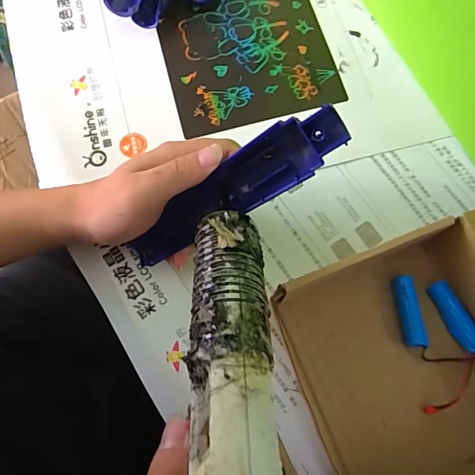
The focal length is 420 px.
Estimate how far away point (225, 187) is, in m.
0.263
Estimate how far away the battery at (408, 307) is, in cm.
31.3
